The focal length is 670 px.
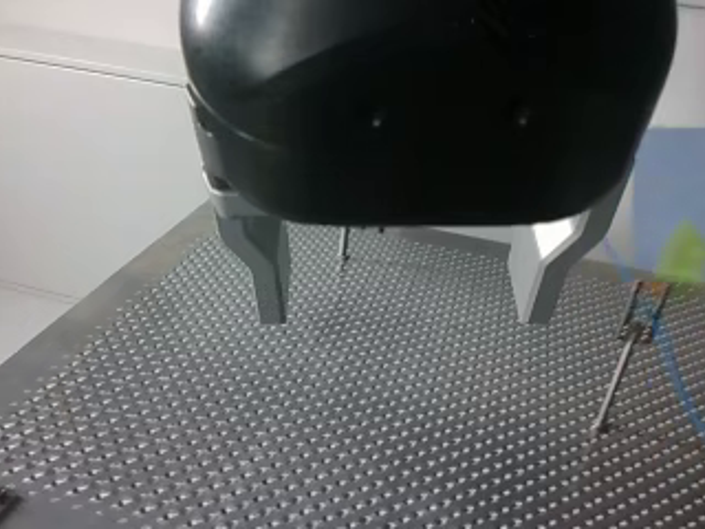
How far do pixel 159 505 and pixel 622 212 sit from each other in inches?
46.08

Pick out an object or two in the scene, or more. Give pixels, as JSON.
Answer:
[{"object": "clip", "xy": [617, 369]}]

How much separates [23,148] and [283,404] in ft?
4.706

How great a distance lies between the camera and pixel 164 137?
1639mm

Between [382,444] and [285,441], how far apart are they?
9.1cm

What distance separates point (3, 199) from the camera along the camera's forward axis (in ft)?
6.116

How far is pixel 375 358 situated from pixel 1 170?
58.90 inches

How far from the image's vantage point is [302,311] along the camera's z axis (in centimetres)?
81.0

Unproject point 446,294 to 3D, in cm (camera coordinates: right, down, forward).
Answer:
(12.4, 3.9, 88.4)

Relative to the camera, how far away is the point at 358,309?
82.7 centimetres

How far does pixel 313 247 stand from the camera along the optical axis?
3.163 ft

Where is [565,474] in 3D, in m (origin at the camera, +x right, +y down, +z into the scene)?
(0.196, 0.194, 0.613)

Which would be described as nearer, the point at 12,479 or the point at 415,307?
the point at 12,479

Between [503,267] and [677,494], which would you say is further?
[503,267]

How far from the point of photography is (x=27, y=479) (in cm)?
54.2

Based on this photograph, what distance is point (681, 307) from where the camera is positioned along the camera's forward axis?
0.921 m

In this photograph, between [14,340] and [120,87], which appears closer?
[120,87]

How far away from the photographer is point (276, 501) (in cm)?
54.9
